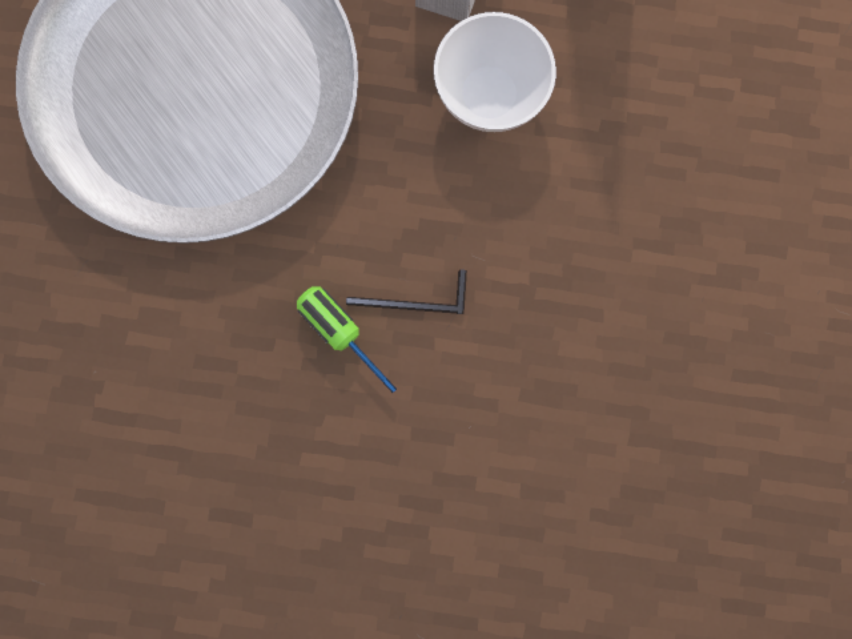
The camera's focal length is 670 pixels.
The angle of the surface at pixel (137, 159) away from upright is 90 deg.
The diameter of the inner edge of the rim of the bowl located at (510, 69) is 7.6 cm.
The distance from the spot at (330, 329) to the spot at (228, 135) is 15.9 cm.
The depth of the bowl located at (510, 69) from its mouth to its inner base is 3.4 cm.
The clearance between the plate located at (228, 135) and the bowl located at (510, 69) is 5.3 cm.
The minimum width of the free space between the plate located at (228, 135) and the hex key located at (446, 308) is 7.1 cm.
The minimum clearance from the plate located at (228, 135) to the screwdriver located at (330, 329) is 5.3 cm.
